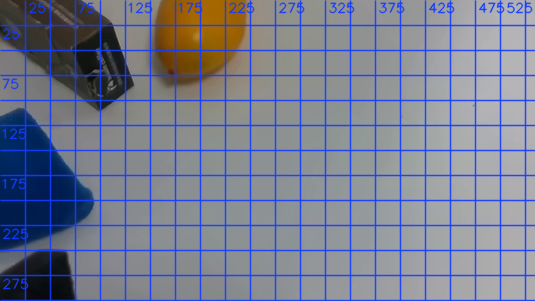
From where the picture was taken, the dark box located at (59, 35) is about 16.0 inches away.
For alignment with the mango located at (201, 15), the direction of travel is left.
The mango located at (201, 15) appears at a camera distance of 17.3 inches.
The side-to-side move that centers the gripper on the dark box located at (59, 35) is 6.9 inches to the left.
